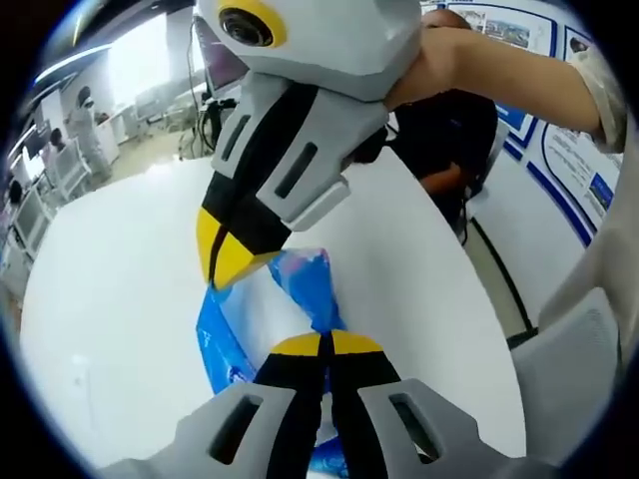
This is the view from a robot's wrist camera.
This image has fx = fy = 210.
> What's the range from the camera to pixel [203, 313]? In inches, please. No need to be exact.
4
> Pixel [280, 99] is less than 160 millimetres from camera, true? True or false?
True
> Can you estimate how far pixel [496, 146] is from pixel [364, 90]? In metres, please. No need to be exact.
1.06
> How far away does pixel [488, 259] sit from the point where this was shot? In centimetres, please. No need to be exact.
122
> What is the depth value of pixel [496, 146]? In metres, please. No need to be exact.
0.67
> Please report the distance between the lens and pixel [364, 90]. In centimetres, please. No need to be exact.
6
